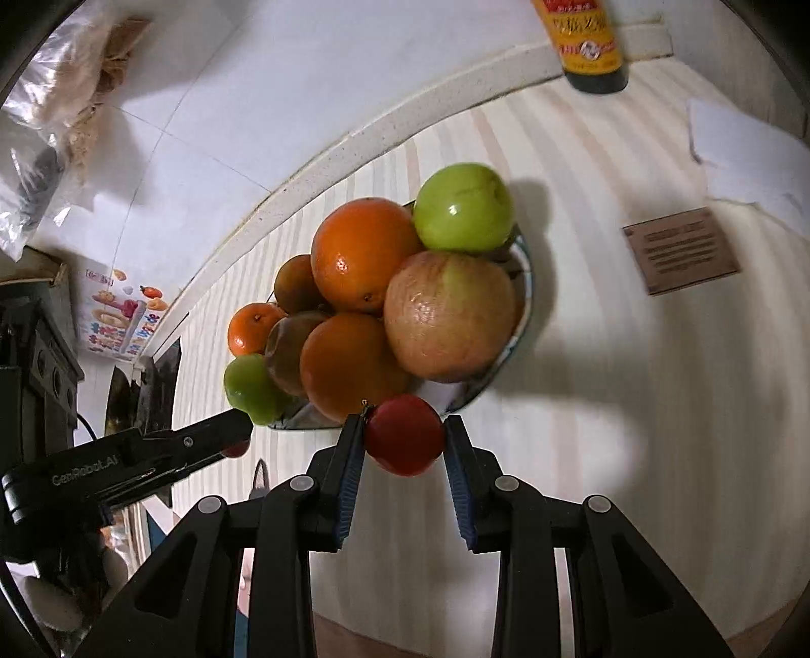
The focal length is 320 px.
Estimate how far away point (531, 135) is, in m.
0.202
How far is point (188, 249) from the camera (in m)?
0.439
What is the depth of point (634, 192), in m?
0.145
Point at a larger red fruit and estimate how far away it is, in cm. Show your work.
Location: (404, 437)
Endpoints: (374, 406), (433, 463)
Apparent size = sqrt((433 - 374)^2 + (463 - 406)^2) = 82 px
Actual size: about 3.0 cm
Distance = focal length * actual size / apparent size = 320 * 3.0 / 82 = 11.7 cm
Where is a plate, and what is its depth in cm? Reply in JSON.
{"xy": [527, 284], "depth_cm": 15.1}
